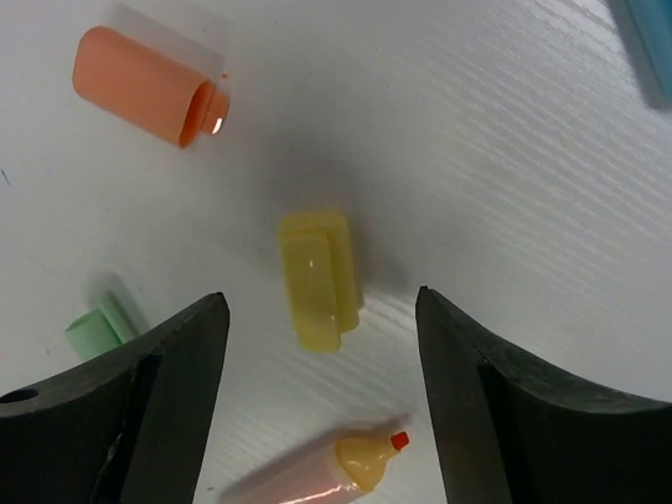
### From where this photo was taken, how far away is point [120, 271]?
19.1cm.

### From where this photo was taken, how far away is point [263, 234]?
17.1cm.

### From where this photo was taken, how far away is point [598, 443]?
4.8cm.

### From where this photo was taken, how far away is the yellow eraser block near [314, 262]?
15.1cm.

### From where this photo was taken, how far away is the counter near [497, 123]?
14.2cm.

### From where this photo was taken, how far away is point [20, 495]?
5.8cm.

